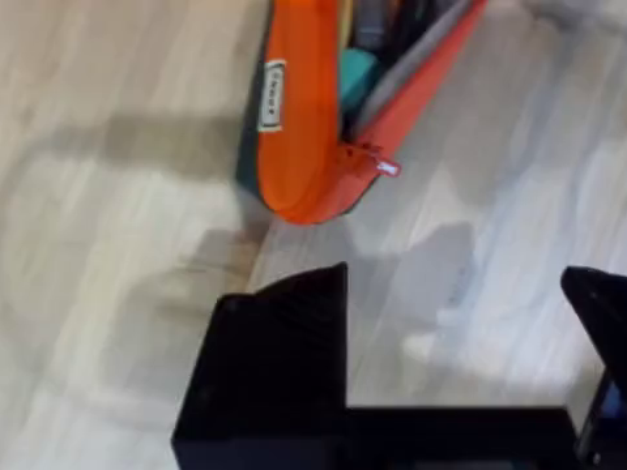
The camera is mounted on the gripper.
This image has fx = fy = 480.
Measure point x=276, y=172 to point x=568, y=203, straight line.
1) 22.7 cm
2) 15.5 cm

1

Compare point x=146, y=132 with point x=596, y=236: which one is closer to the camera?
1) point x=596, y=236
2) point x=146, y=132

2

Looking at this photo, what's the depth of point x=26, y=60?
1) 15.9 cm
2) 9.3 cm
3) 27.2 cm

3

